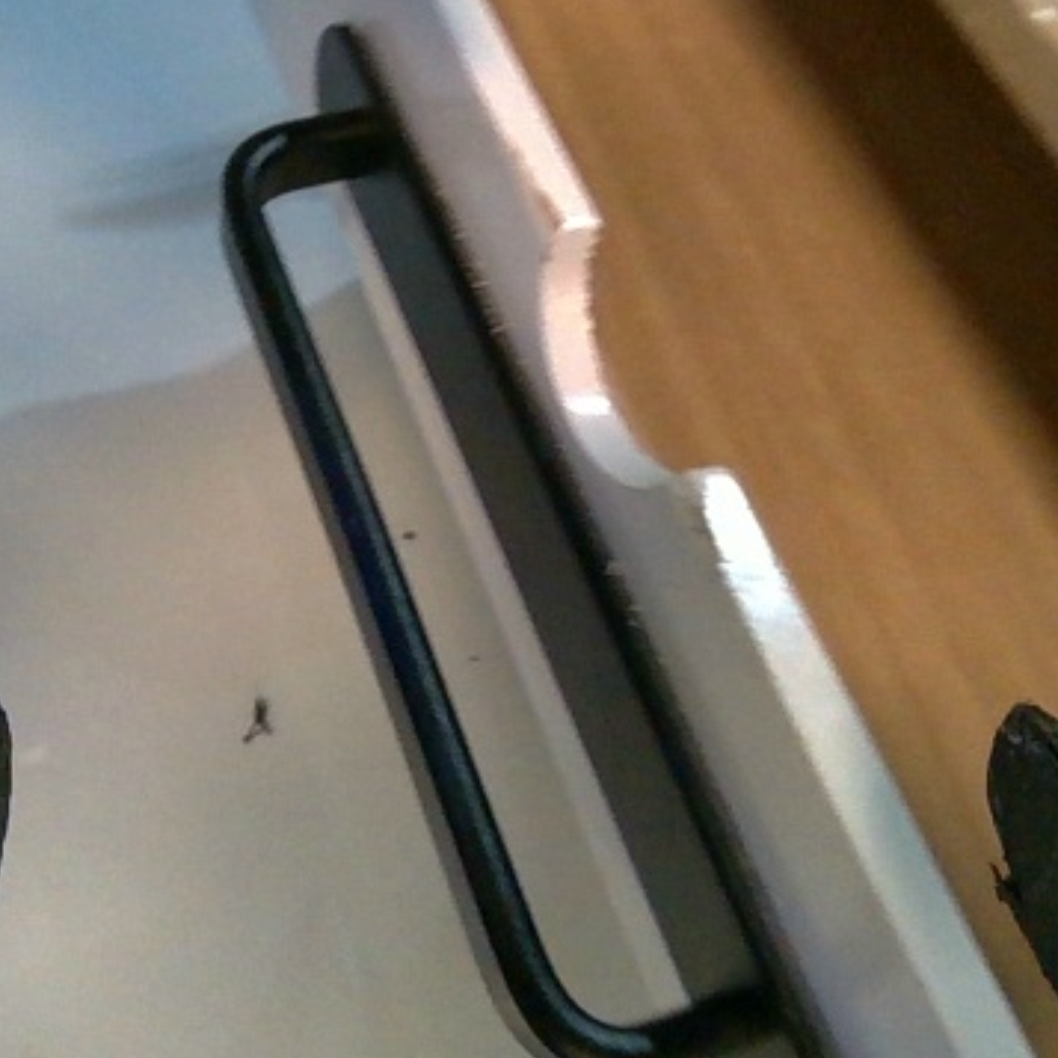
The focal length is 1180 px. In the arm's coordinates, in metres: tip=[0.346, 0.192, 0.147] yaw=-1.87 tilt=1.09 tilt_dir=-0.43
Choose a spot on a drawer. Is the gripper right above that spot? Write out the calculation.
Drawer: pixel (920, 475)
Where the gripper would land: (192, 1031)
Gap right in the image ≈ 0.126 m
Gap up in the image ≈ 0.095 m
Image right, in the arm's axes = (cos(yaw), sin(yaw)) = (cos(-1.87), sin(-1.87)) = (-0.295, -0.956)
Image up, in the arm's axes = (-sin(yaw), cos(yaw)) = (0.956, -0.295)
Move = gap right × image right + gap up × image up = 0.126 × (-0.295, -0.956) + 0.095 × (0.956, -0.295) = (0.054, -0.148) m
New position = tip + move = (0.346, 0.192) + (0.054, -0.148) = (0.400, 0.044) m
Length of the move = √(0.054² + (-0.148)²) = 0.158 m
Lined up (within 0.02 m)? 0.158 ≥ 0.02, so no
